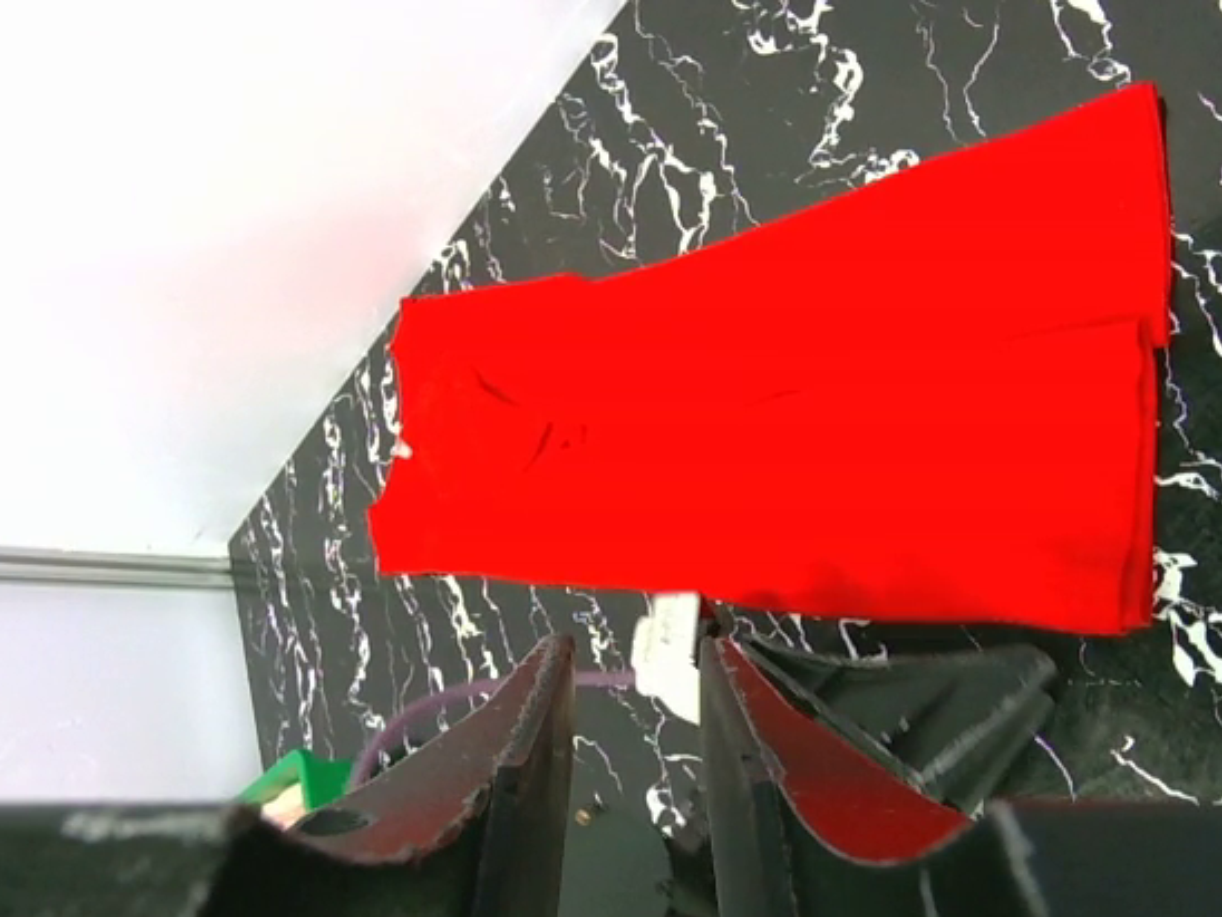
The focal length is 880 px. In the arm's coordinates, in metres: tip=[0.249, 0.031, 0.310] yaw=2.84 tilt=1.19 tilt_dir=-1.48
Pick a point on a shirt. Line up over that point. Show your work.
Shirt: pixel (815, 447)
Going straight down, the gripper lands at: (1145, 668)
Gap right in the picture ~ -0.148 m
Gap up in the picture ~ 0.122 m
Picture right, in the arm's axes = (cos(yaw), sin(yaw)) = (cos(2.84), sin(2.84)) = (-0.955, 0.297)
Picture up, in the arm's axes = (-sin(yaw), cos(yaw)) = (-0.297, -0.955)
Move = gap right * picture right + gap up * picture up = -0.148 * (-0.955, 0.297) + 0.122 * (-0.297, -0.955) = (0.105, -0.160) m
New position = tip + move = (0.249, 0.031) + (0.105, -0.160) = (0.354, -0.129) m
Distance to move = sqrt(0.105**2 + (-0.160)**2) = 0.191 m
Already lined up (within 0.02 m)? 0.191 >= 0.02, so no
